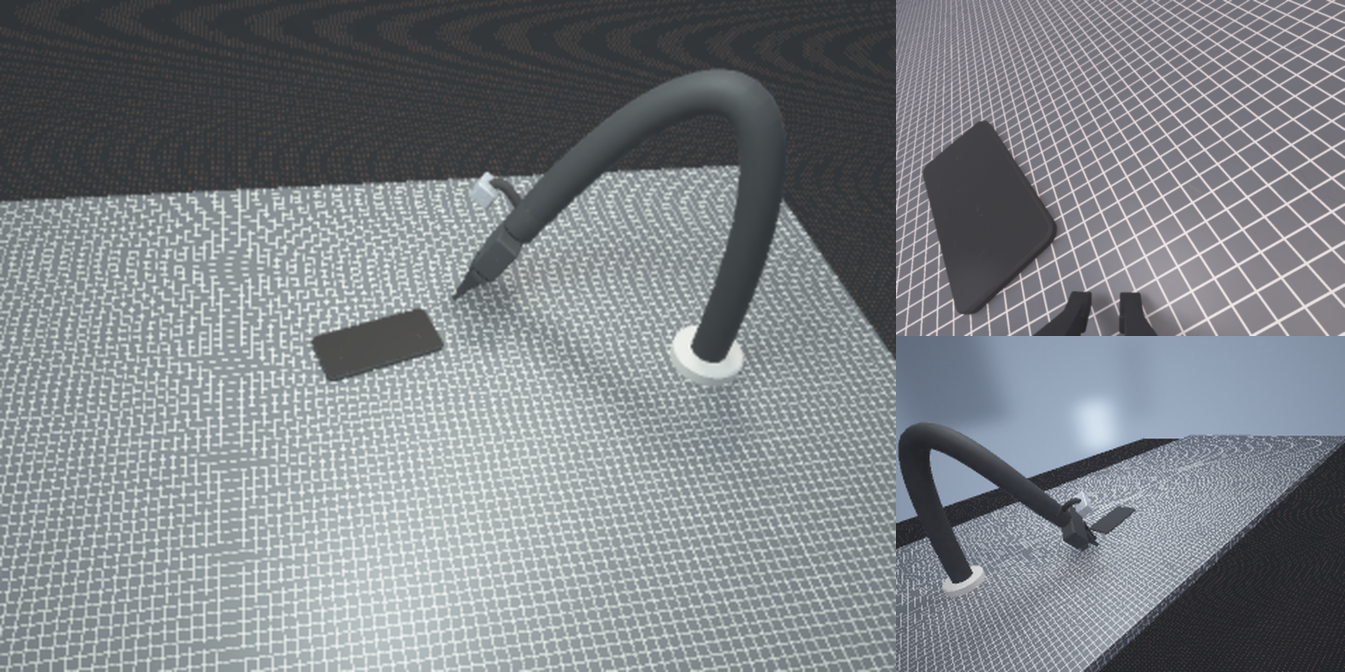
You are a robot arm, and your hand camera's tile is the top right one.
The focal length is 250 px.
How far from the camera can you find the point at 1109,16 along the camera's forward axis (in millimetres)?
264

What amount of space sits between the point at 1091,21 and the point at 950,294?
0.916ft

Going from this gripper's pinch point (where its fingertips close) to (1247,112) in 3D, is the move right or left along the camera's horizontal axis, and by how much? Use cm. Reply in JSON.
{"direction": "right", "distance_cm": 8.5}

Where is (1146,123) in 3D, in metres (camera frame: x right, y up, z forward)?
(0.018, 0.032, 0.175)

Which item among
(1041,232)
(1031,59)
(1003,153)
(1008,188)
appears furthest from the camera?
(1031,59)

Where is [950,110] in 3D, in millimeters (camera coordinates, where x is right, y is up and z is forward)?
(-193, 66, 281)

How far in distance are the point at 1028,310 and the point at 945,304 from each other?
0.064 m

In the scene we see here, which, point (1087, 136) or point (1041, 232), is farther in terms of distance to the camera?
point (1087, 136)

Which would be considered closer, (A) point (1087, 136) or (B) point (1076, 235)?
(B) point (1076, 235)

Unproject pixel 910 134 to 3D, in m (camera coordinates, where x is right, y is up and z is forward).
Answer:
(-0.241, 0.038, 0.284)

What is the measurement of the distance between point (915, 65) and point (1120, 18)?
0.350 meters

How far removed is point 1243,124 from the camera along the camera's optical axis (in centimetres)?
14.9

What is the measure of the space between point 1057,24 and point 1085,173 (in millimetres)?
221

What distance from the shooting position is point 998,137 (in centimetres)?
21.8

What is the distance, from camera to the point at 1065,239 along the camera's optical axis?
152 mm

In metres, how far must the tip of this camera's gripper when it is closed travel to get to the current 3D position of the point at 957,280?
0.101

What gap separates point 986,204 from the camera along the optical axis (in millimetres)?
178

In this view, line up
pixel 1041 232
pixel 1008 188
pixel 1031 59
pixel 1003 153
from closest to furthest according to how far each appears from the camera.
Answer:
pixel 1041 232 → pixel 1008 188 → pixel 1003 153 → pixel 1031 59

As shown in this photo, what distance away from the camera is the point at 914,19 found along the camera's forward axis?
1.743ft

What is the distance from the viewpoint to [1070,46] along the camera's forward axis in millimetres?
261

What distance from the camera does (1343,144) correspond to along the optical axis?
0.411 feet

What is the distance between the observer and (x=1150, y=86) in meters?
0.192

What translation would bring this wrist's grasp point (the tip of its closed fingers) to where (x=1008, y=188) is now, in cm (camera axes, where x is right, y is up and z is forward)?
(-7.3, 4.8, 5.9)

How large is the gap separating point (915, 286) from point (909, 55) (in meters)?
0.433
